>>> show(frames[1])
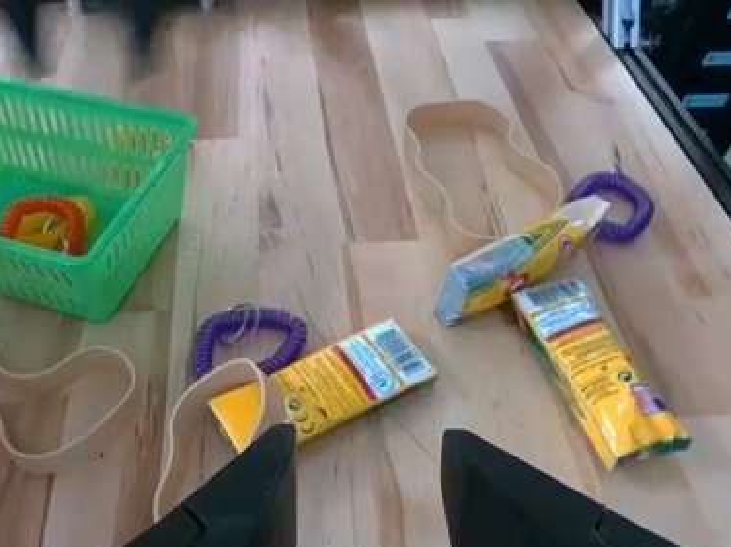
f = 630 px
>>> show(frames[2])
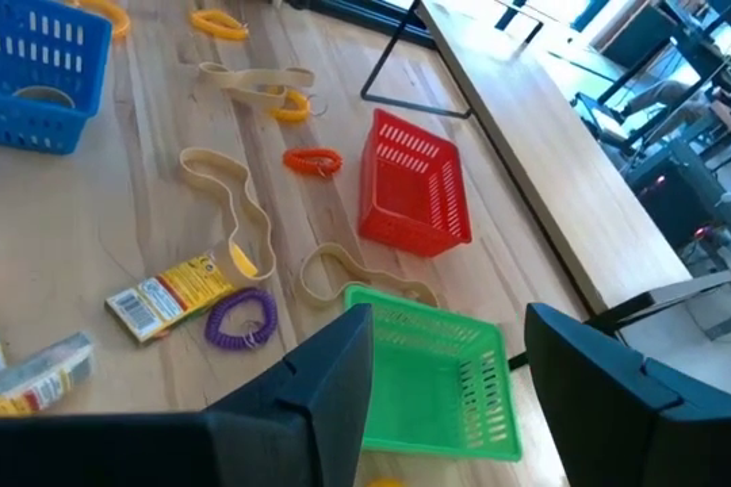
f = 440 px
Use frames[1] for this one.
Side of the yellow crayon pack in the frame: right.
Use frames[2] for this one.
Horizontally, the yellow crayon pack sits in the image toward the left.
